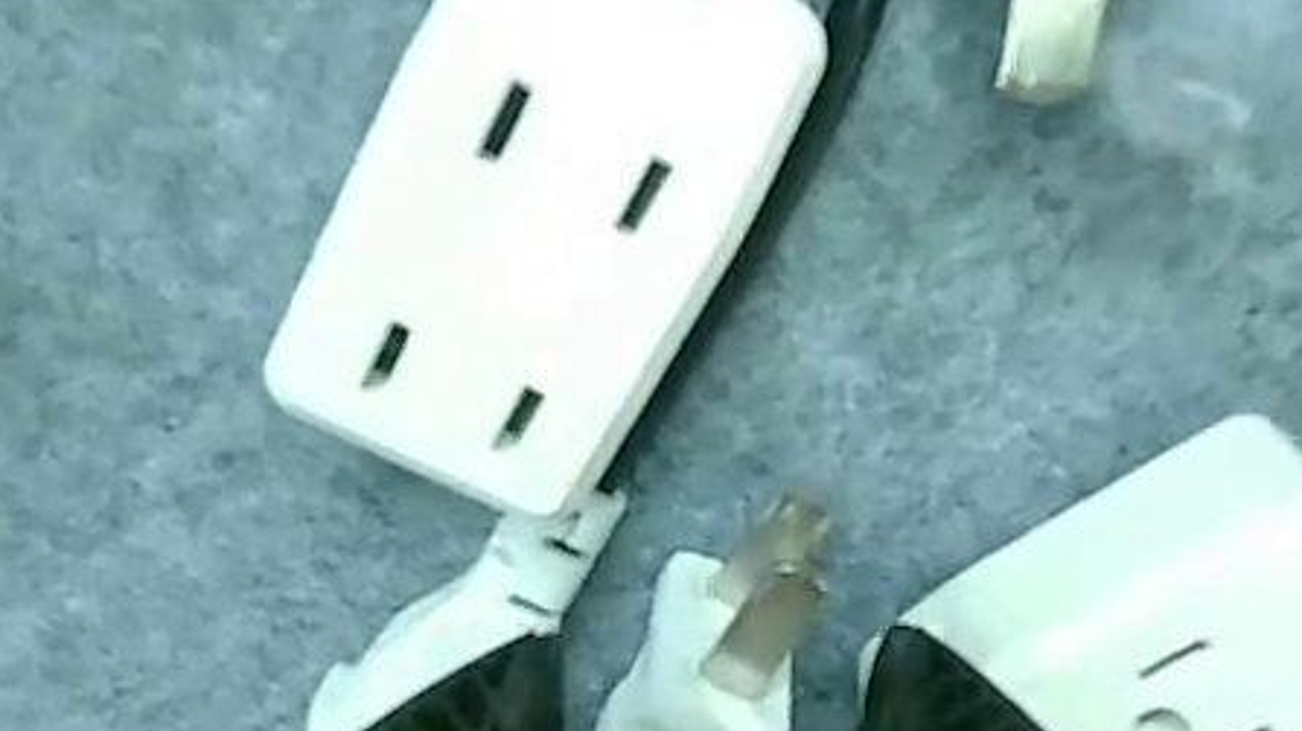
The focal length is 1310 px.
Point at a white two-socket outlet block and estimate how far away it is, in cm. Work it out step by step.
Pixel: (595, 103)
Edge pixels: (399, 67), (740, 238)
Apparent span = √((740 - 399)² + (238 - 67)²) = 381 px
Real span ≈ 2.9 cm
Depth = focal length × real span / apparent span = 1310 × 2.9 / 381 = 10.0 cm
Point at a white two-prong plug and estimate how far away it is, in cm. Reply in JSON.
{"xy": [697, 714], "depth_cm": 12.1}
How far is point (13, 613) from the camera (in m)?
0.140
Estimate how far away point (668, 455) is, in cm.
13.2
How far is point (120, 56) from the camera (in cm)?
11.8
